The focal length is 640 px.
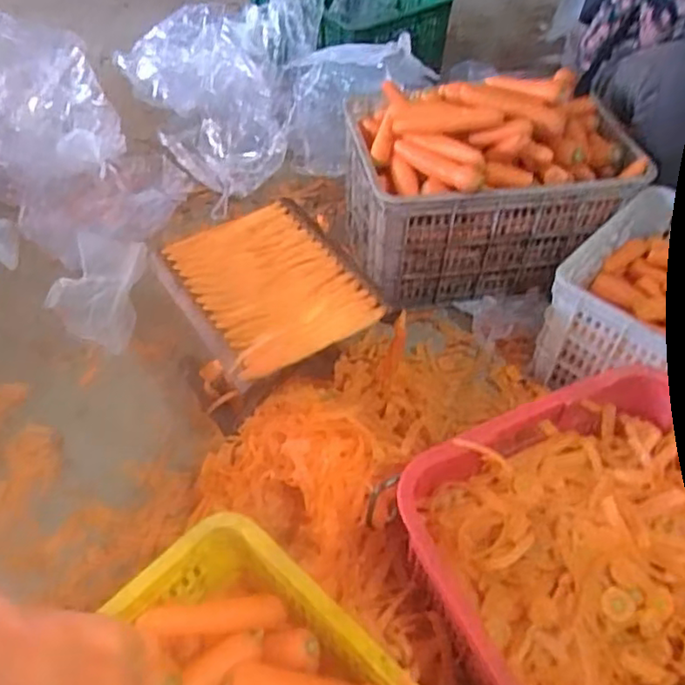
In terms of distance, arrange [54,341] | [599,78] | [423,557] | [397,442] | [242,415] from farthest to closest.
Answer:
[599,78] > [54,341] > [242,415] > [397,442] > [423,557]

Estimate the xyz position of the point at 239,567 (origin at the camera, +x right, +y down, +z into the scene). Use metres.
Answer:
(-0.133, 0.290, 0.828)

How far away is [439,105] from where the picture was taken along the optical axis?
1208mm

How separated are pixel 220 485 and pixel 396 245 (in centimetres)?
55.5

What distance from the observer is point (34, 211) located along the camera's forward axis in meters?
1.452

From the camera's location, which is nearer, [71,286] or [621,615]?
[621,615]

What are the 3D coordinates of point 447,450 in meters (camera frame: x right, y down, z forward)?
(0.131, 0.134, 0.802)

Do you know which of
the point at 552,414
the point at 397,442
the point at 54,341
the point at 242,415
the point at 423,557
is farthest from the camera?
the point at 54,341

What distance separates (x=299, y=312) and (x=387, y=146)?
46.2 centimetres

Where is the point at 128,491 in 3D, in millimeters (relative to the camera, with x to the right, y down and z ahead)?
(-358, 248, 1077)

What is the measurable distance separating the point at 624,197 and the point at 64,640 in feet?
3.857

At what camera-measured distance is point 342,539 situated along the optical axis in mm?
877

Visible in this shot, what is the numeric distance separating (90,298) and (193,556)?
83.1 centimetres

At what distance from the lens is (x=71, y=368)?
126.9 centimetres

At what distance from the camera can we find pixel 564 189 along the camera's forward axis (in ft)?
3.955

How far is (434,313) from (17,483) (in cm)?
84.9

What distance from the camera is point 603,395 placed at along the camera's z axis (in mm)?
902

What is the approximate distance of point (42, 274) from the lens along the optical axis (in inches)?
54.57

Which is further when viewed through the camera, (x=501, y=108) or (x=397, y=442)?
(x=501, y=108)

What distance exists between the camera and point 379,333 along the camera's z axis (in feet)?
4.318

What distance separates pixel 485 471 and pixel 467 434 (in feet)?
0.226

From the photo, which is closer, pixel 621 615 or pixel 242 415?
pixel 621 615

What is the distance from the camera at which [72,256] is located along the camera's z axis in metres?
1.377
